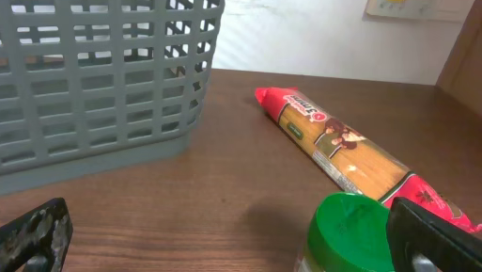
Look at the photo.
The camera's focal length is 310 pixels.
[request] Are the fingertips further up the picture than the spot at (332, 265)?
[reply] Yes.
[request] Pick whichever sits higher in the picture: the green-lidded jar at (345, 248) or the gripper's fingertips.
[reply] The gripper's fingertips are higher in the picture.
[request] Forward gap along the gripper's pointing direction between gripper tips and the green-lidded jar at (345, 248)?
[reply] Still 65 mm.
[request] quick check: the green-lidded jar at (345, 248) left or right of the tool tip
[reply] Right, judging by the image.
